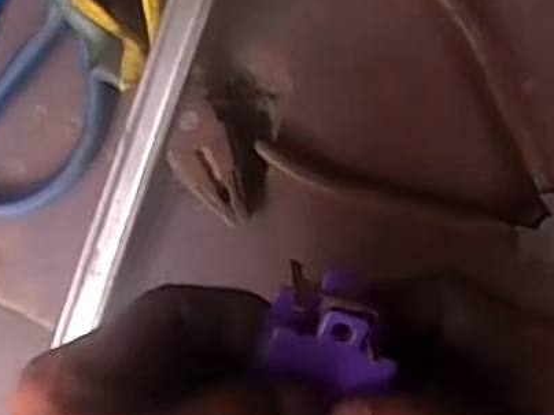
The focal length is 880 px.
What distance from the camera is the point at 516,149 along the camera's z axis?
1.203ft

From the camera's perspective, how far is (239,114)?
0.391m

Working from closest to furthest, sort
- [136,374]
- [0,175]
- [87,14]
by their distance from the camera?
[136,374]
[87,14]
[0,175]

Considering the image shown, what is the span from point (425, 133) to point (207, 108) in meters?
0.093

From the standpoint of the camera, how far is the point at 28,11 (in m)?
0.391

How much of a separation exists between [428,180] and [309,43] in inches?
3.07

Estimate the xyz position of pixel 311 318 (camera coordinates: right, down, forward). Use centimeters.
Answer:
(1.0, 3.3, 26.7)

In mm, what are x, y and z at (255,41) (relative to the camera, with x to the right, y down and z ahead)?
(-9, -73, 385)

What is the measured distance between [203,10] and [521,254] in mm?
165

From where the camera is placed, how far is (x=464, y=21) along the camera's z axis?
0.363 metres

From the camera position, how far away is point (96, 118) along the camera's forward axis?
38.7cm

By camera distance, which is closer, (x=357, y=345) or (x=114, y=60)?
(x=357, y=345)

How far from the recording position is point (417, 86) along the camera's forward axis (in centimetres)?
37.3

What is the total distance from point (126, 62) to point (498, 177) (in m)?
0.161

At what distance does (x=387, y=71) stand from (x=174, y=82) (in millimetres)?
90

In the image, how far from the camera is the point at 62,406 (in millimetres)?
246

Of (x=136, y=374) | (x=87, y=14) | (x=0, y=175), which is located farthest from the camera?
(x=0, y=175)

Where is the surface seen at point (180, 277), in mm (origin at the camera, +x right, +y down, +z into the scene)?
(-43, 31, 390)

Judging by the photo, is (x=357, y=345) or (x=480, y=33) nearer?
(x=357, y=345)

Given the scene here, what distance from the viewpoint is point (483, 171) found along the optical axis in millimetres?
371

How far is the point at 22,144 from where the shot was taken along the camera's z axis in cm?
39.8

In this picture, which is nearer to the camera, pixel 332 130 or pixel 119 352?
pixel 119 352
